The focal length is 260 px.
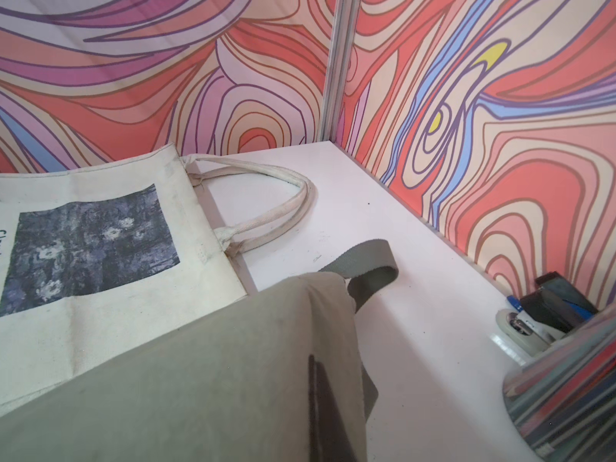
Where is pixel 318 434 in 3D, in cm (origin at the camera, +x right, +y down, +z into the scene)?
(0.3, 4.9, 6.6)

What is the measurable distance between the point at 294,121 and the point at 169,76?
0.27 meters

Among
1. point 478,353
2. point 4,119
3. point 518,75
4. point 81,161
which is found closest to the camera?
point 478,353

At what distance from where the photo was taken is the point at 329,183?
500mm

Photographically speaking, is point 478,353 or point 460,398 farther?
point 478,353

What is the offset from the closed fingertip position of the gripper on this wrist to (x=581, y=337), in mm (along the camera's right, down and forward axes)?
(212, 26, 106)

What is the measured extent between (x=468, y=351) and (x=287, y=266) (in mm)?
230

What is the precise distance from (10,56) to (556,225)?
0.76 metres

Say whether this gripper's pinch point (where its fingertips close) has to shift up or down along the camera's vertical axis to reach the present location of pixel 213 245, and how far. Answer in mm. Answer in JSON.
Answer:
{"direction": "up", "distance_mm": 35}

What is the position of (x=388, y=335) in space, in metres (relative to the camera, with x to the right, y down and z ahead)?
(0.090, 0.110, 0.291)

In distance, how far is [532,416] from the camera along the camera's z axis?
0.742 ft

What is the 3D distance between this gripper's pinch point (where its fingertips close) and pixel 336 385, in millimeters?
29

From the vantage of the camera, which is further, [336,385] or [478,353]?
[478,353]

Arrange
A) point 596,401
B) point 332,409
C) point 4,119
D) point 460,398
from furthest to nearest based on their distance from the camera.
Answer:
1. point 4,119
2. point 460,398
3. point 596,401
4. point 332,409

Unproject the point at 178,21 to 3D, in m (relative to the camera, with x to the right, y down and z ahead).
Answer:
(-0.211, -0.319, 0.422)

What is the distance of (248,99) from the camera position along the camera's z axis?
54.5 cm

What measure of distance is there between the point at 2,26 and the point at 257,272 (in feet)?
1.50

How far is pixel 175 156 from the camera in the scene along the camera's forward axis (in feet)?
1.41

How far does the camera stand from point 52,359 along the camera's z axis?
0.23 metres

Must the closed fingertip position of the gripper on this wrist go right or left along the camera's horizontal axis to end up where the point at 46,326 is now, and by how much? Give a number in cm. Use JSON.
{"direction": "left", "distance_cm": 25.1}

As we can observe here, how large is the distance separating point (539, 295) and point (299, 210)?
1.019 feet

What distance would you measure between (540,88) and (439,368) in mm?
327

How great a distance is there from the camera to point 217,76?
1.619 ft

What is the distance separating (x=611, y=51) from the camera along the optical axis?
25.8 centimetres

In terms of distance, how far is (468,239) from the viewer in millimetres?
418

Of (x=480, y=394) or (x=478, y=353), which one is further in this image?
(x=478, y=353)

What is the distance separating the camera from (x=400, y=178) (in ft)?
1.68
